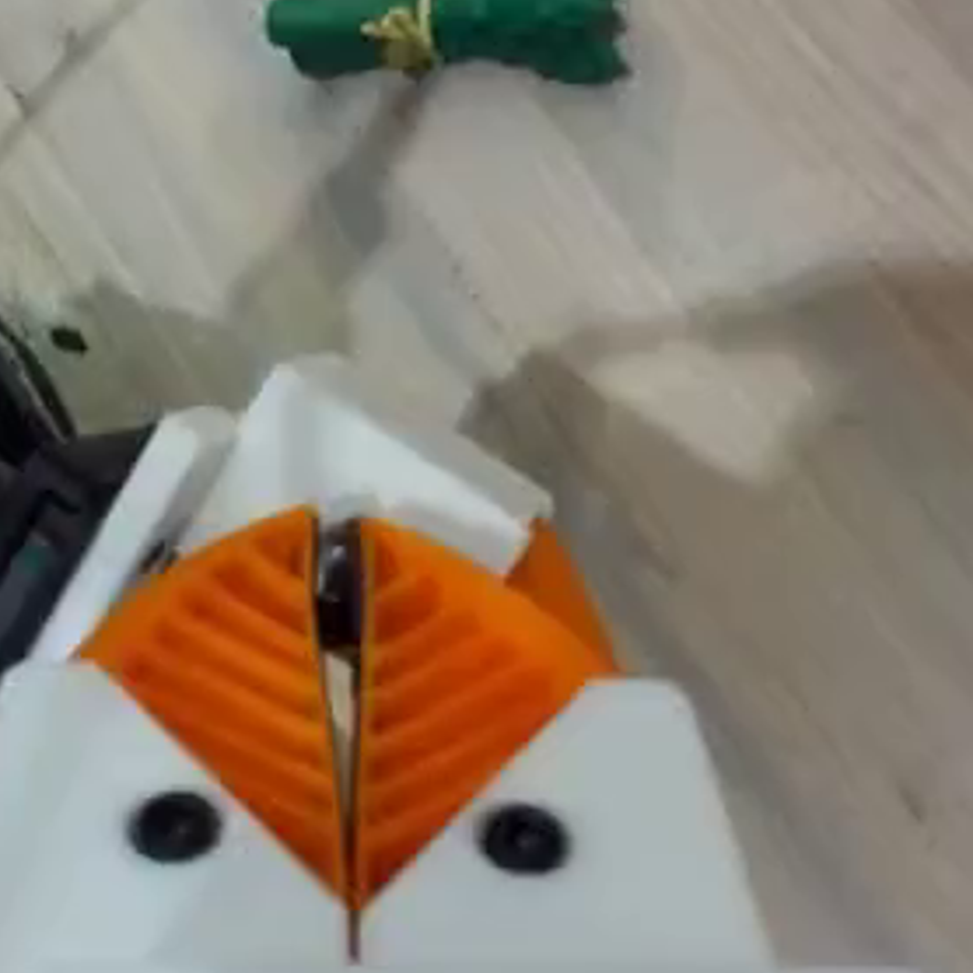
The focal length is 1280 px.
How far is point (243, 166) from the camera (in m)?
0.407
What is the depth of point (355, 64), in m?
0.378
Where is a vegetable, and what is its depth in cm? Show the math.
Location: (446, 26)
Opposite edges: (264, 17), (624, 17)
Size in pixels = 624 − 264 = 360 px
Physical size ≈ 10.1 cm
Depth = focal length × physical size / size in pixels = 1280 × 10.1 / 360 = 35.9 cm
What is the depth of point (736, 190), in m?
0.358
